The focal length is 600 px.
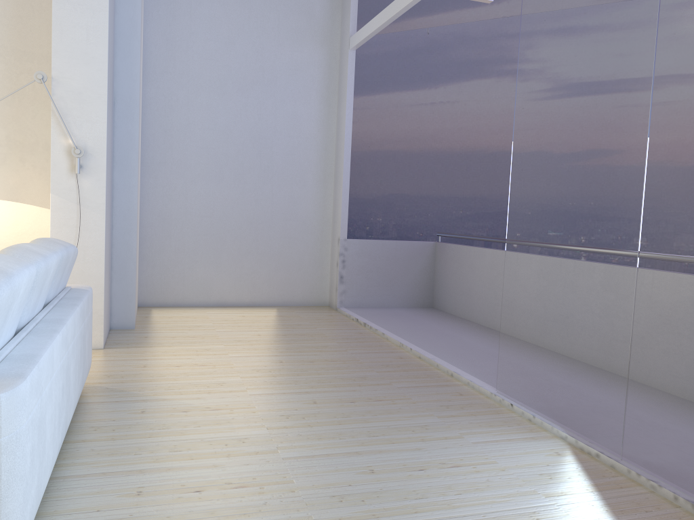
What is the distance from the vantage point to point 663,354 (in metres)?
2.39

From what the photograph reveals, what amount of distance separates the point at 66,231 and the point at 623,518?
371 centimetres

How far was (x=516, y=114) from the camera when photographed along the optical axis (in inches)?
134

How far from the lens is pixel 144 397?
3257 mm

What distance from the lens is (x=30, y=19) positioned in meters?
4.58

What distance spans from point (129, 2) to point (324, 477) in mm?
4134

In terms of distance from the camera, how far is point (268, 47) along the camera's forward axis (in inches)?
249

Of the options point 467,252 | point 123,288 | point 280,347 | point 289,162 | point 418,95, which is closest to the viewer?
point 280,347

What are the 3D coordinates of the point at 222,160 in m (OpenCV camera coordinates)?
(-1.30, -1.04, 6.27)

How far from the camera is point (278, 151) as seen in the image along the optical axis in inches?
254

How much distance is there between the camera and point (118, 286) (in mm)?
4956

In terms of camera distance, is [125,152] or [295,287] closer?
[125,152]

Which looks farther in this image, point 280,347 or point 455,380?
point 280,347

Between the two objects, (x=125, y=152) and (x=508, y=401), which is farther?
(x=125, y=152)

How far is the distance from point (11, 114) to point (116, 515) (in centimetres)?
372

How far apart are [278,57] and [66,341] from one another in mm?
4750

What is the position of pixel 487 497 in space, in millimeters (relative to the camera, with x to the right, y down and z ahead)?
(530, 895, 2265)

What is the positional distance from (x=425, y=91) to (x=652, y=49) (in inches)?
284

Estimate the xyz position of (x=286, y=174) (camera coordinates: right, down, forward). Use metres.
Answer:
(-0.65, -0.93, 6.49)

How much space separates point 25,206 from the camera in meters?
4.68

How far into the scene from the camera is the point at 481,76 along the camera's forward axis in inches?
354

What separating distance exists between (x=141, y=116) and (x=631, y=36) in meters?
4.74

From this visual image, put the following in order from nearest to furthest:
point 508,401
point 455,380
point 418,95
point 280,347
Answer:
1. point 508,401
2. point 455,380
3. point 280,347
4. point 418,95
